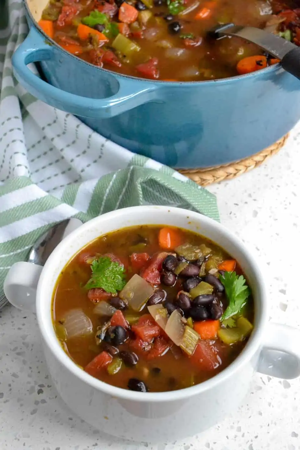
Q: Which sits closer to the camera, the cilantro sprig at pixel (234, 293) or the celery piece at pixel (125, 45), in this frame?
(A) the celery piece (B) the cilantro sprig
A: B
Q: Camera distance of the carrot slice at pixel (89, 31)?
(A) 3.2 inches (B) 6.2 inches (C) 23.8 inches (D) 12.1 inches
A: C
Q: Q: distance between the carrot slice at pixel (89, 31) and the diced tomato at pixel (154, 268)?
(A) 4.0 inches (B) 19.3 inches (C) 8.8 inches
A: C
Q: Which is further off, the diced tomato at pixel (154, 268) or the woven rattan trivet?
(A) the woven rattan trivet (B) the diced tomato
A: A
